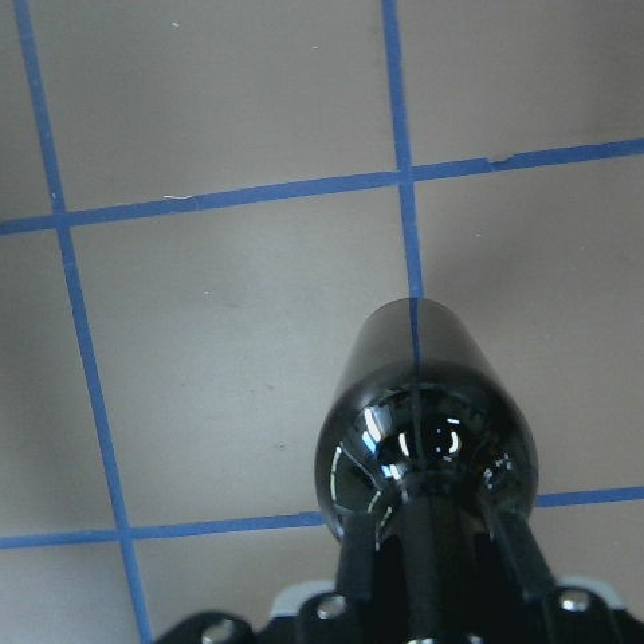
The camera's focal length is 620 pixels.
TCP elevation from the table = 27.5 cm
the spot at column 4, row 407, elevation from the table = 0.0 cm
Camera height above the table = 42.0 cm
